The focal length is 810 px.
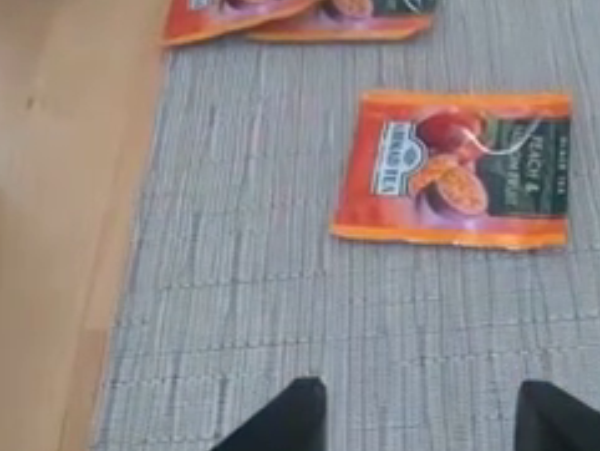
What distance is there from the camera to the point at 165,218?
295 mm

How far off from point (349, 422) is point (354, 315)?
1.43 inches

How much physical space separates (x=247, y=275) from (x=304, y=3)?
0.131 metres

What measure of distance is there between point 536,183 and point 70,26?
0.224m

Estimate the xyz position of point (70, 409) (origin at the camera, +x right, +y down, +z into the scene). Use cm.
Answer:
(-7.2, 5.8, 25.4)

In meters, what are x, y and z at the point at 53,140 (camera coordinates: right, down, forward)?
(-0.098, -0.033, 0.333)

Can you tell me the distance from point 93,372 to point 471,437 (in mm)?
122

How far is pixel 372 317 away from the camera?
25.2 centimetres

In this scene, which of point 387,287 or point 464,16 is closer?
point 387,287

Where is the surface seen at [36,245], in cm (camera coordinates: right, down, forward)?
(-9.5, 0.8, 30.0)

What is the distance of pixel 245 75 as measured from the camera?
13.12 inches

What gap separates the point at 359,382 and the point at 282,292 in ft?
0.140

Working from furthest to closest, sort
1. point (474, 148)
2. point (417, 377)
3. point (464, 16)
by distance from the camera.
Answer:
1. point (464, 16)
2. point (474, 148)
3. point (417, 377)

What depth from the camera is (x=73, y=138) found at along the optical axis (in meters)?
0.331

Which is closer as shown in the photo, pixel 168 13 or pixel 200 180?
pixel 200 180

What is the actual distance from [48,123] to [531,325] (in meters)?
0.211

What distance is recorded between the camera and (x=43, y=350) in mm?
271

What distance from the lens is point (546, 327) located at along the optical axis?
23.7cm

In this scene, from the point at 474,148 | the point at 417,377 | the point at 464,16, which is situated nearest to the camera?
the point at 417,377

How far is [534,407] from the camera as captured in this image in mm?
95

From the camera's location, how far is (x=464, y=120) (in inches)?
11.40

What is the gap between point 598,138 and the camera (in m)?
0.277
